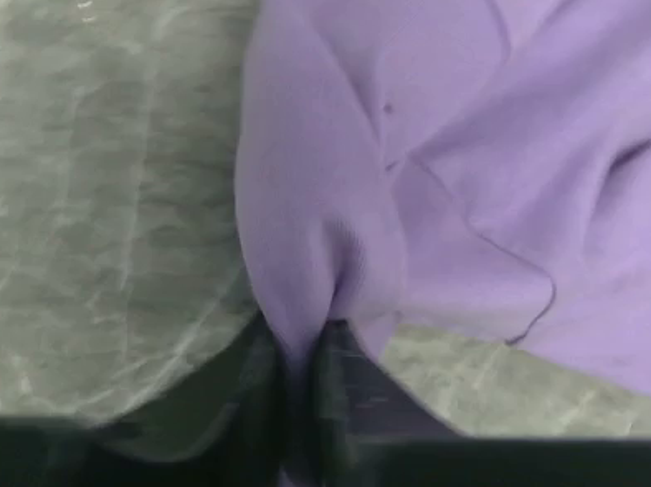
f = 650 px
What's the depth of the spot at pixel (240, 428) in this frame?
87 mm
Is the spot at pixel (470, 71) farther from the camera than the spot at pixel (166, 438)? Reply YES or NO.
YES
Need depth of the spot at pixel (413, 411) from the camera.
84 mm
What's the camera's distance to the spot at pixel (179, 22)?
206 mm
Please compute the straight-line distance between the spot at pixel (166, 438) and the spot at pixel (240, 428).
17 mm
